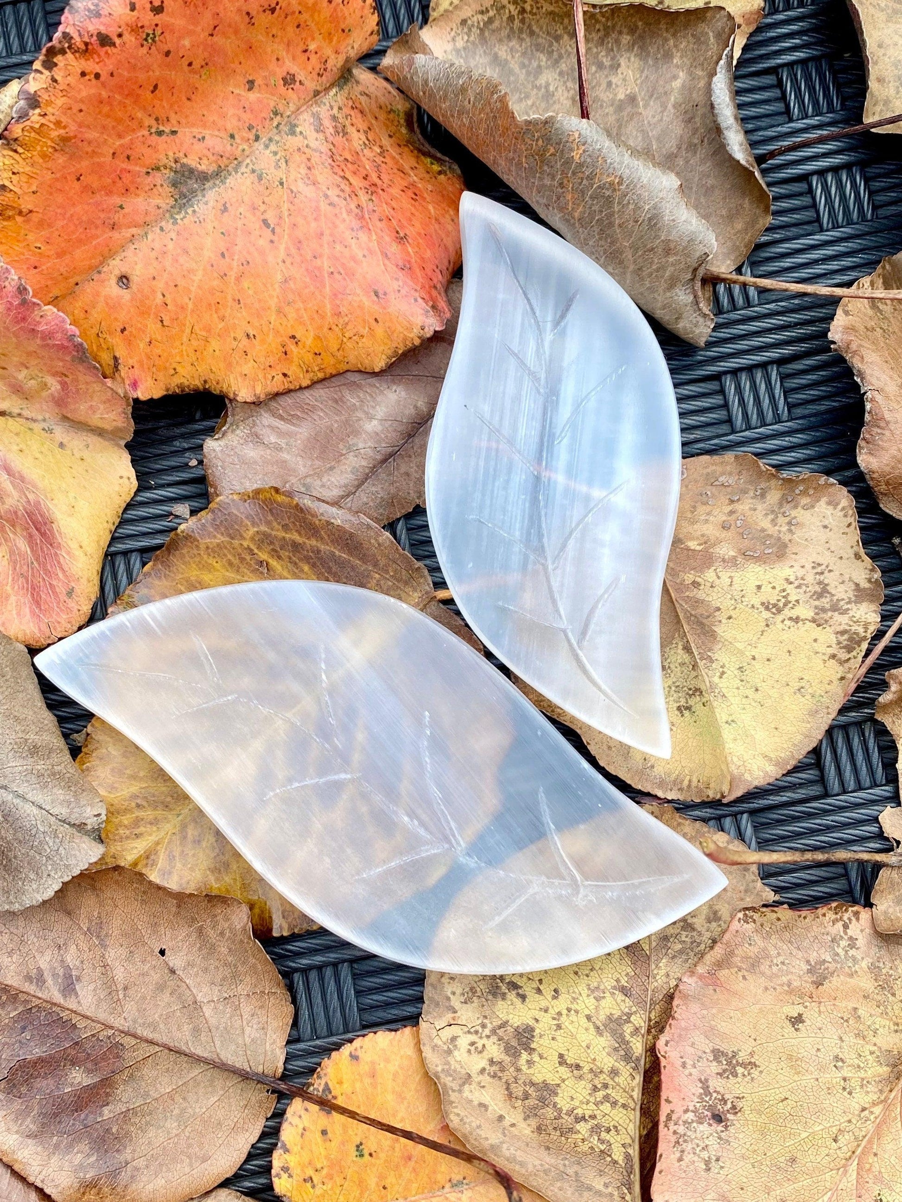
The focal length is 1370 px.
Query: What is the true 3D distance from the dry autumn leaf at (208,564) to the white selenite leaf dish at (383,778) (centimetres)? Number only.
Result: 4.1
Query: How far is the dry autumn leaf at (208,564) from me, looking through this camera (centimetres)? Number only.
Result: 20.3
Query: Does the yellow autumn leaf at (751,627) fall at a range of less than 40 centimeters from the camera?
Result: yes
